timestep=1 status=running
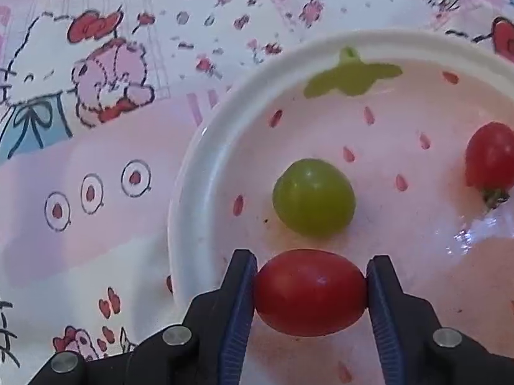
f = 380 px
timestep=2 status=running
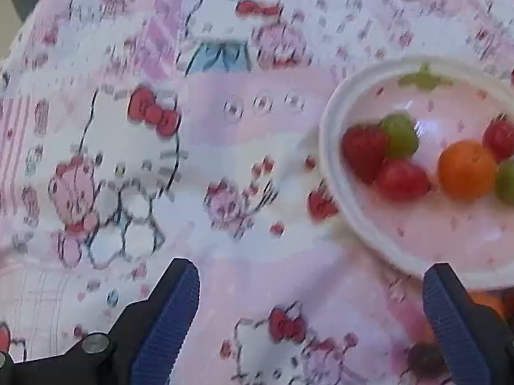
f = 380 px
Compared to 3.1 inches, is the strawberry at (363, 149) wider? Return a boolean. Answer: False
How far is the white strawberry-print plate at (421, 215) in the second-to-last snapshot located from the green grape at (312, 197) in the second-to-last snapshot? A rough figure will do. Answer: 2 inches
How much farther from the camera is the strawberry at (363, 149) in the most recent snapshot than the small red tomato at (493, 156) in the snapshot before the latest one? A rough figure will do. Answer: 4 inches
